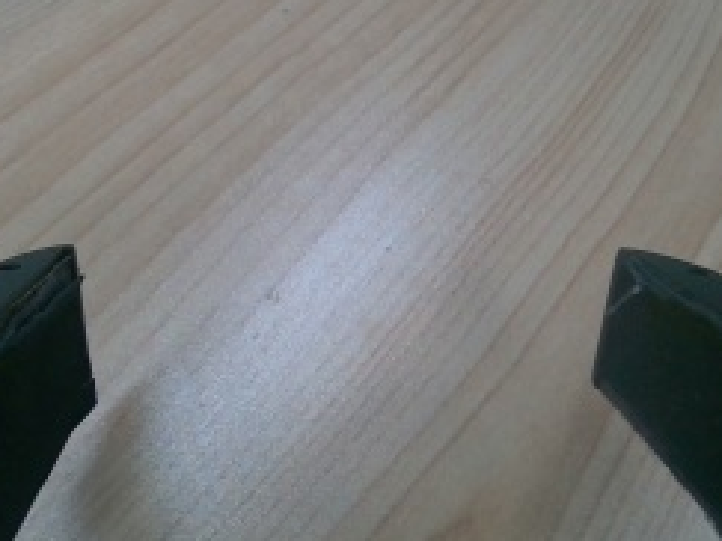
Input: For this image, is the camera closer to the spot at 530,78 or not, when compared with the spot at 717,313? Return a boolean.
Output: False
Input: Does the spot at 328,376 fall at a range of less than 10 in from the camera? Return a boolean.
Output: True
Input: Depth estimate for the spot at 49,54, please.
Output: About 6.1 in
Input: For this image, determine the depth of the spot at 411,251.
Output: About 5.4 in
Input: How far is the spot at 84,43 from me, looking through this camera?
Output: About 6.2 in
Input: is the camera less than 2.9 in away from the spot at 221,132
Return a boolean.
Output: False
